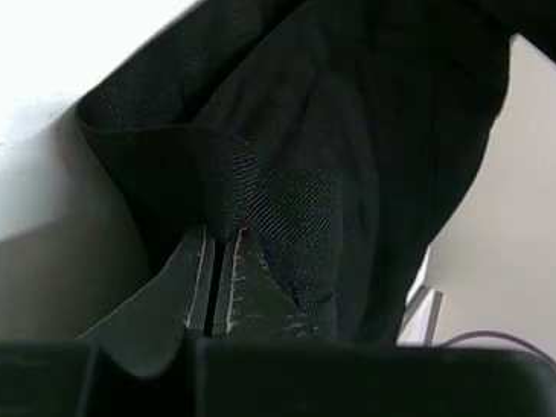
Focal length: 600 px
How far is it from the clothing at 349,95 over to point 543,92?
0.551 metres
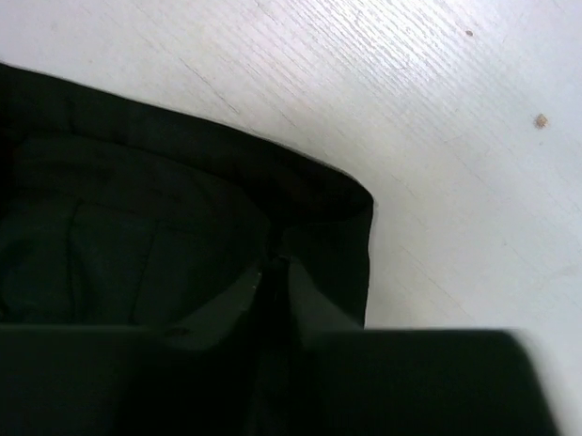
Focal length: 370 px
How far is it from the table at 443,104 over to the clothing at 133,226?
0.176 metres
